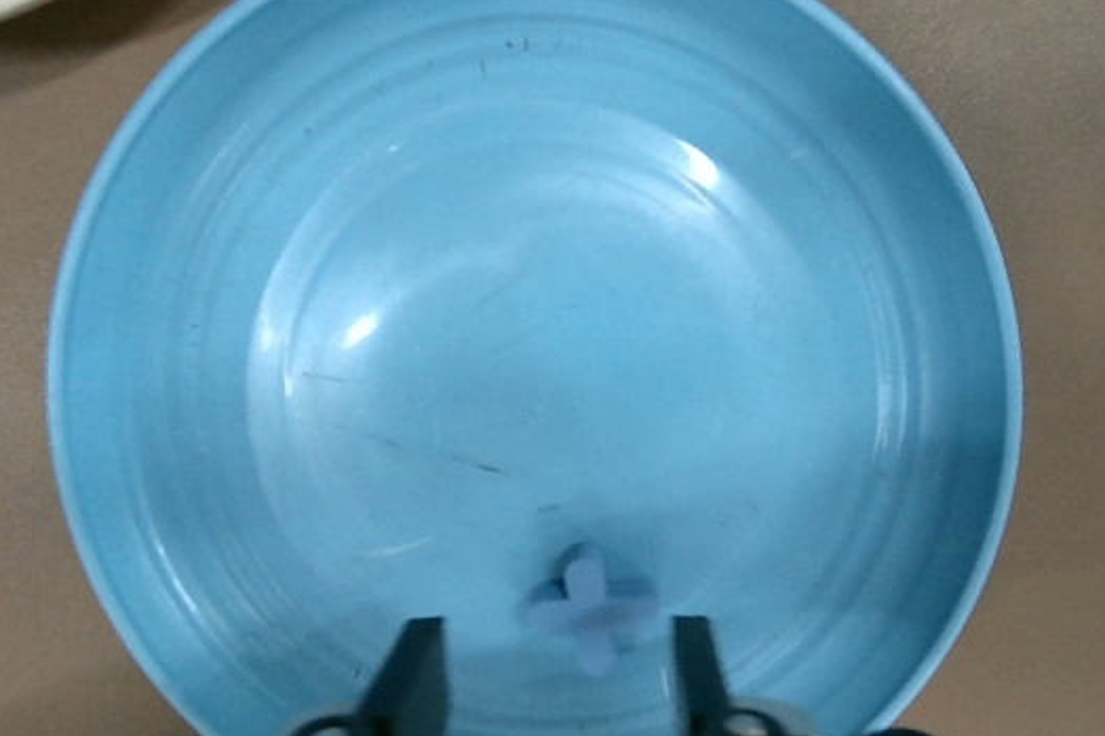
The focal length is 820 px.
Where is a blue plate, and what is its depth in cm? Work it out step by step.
Pixel: (545, 230)
Edges: (101, 602), (956, 157)
Span in pixels = sqrt((956 - 101)^2 + (602 - 157)^2) = 964 px
Physical span: about 19.5 cm
Distance from the camera = focal length * physical span / span in pixels = 820 * 19.5 / 964 = 16.6 cm
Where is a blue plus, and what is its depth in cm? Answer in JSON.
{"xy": [591, 602], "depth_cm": 18.7}
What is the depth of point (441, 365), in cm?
18.5
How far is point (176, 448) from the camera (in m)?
0.180
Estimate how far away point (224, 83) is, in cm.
16.2
